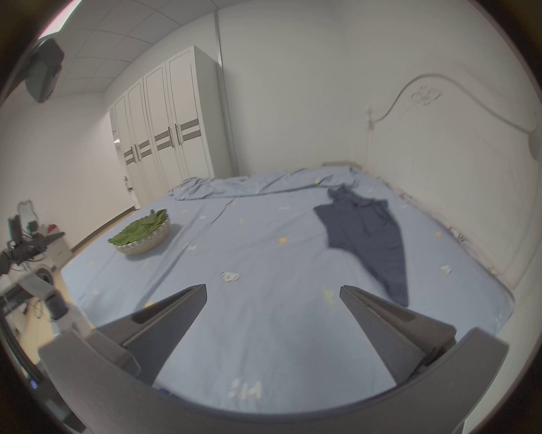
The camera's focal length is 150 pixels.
Input: Report the depth value at the spot at column 306, row 270.
a) 17.3 centimetres
b) 34.2 centimetres
Output: b
Input: Nearer to camera: the spot at column 203, row 143, or the spot at column 309, row 338?
a) the spot at column 309, row 338
b) the spot at column 203, row 143
Output: a
Input: The spot at column 262, row 168 vs the spot at column 214, row 267: is the first one farther from the camera?
a) Yes
b) No
Output: a
Input: Which is nearer in depth, the spot at column 283, row 84 or the spot at column 273, row 280?
a) the spot at column 283, row 84
b) the spot at column 273, row 280
Output: b
Input: Work out how far the spot at column 214, row 267 is from the spot at column 309, row 338.
a) 29.7 centimetres
b) 16.3 centimetres
Output: a
